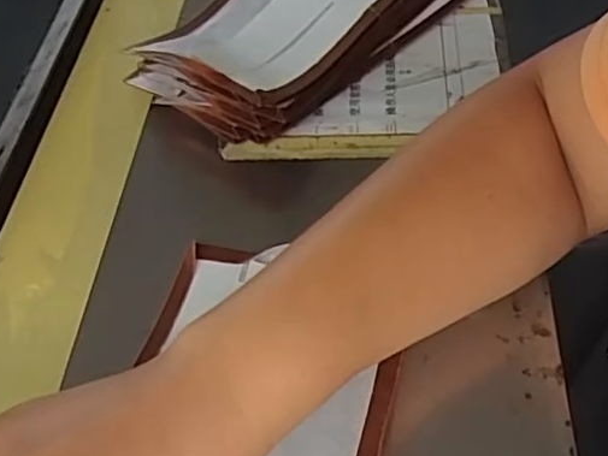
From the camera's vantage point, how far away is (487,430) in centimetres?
29.6

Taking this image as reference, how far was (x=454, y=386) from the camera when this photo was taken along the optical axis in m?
0.307

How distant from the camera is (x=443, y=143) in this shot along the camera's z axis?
29.1 cm

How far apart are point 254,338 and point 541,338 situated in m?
0.147

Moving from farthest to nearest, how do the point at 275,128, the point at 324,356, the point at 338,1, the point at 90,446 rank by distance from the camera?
the point at 338,1 → the point at 275,128 → the point at 324,356 → the point at 90,446

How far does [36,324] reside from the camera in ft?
1.167

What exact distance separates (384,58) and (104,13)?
0.205 m

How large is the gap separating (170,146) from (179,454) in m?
0.247

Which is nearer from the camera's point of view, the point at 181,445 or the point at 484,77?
the point at 181,445

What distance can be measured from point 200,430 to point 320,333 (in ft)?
0.170

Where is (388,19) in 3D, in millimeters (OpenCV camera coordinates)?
(53, -130, 427)

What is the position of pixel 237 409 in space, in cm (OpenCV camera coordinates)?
(-2.0, 5.7, 22.9)

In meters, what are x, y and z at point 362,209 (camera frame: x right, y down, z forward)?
(0.024, -0.008, 0.279)

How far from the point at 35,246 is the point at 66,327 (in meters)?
0.053

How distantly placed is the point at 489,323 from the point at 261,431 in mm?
136

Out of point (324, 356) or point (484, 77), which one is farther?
point (484, 77)

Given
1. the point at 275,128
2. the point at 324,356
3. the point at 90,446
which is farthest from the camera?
the point at 275,128

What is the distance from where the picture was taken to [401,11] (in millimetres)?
434

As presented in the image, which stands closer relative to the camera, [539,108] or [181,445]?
[181,445]

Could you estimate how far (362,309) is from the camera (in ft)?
0.839

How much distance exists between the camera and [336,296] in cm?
25.3

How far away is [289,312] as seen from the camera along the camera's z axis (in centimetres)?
24.7

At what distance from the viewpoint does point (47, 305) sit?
361 mm
